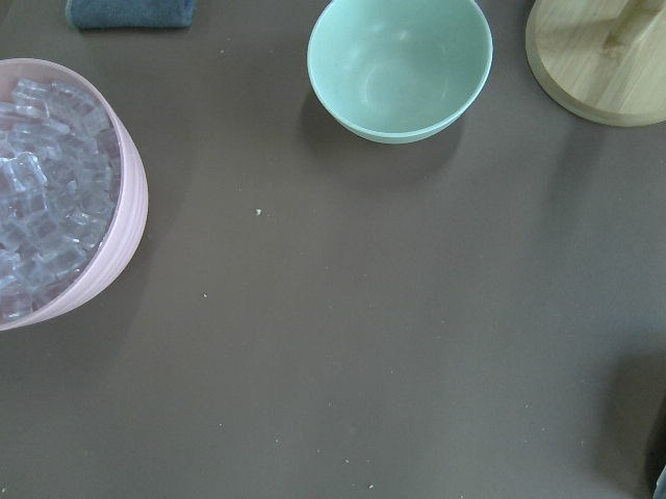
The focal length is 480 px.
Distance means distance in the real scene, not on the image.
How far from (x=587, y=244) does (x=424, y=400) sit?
0.562 ft

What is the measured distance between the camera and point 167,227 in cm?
41.4

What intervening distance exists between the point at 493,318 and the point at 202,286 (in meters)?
0.234

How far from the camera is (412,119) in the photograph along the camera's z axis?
388mm

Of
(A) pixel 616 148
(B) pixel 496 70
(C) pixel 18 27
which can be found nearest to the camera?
(A) pixel 616 148

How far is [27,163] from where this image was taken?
1.251 ft

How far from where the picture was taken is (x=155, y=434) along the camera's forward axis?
0.382m

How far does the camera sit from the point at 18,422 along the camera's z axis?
1.308 feet

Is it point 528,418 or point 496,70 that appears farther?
point 496,70

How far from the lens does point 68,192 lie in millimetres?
376

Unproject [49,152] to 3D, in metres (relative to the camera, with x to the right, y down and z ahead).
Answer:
(-0.224, -0.076, 0.379)

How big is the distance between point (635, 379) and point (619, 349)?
0.90 inches

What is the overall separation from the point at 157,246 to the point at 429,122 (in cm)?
24.8

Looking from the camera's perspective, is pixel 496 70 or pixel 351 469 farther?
pixel 496 70

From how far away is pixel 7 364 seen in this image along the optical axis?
16.13 inches

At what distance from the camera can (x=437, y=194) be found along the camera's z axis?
38.8 cm

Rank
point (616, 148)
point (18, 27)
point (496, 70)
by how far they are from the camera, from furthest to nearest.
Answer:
point (18, 27)
point (496, 70)
point (616, 148)

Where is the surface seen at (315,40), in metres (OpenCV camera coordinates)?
(-0.014, -0.158, 0.366)

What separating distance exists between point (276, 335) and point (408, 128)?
0.643ft

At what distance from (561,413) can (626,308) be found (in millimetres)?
91

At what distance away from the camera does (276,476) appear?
0.363m

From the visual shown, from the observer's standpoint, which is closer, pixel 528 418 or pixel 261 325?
pixel 528 418

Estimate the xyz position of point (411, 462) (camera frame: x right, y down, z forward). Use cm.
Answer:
(5.7, 15.7, 35.3)
